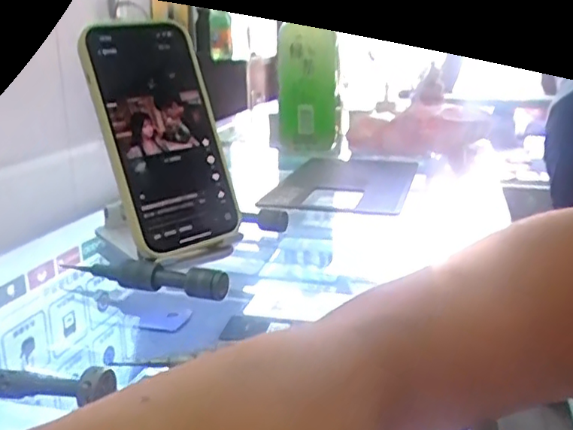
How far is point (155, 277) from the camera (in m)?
0.348
